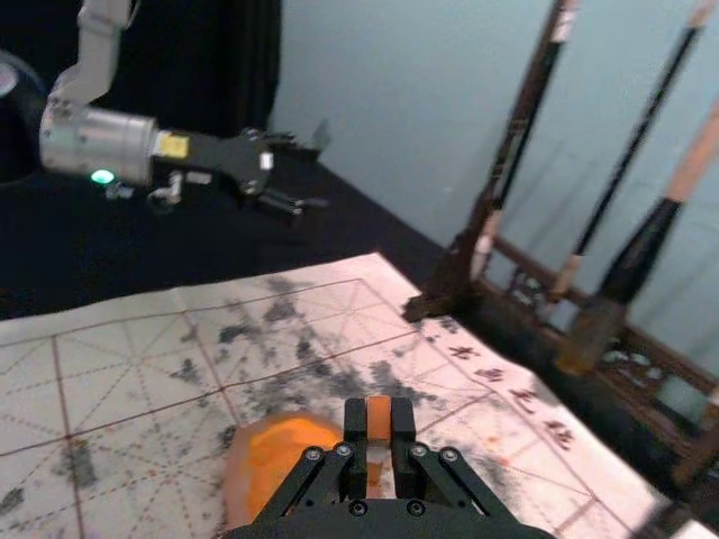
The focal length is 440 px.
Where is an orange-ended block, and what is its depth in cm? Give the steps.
Pixel: (378, 403)
Opposite edges: (379, 395), (379, 440)
Span in the image = 440 - 395 = 45 px
Real span ~ 1.5 cm
Depth = focal length * real span / span in the image = 440 * 1.5 / 45 = 14.7 cm
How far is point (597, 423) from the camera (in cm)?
36.5
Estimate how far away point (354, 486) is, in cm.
13.2
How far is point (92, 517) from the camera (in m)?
0.237
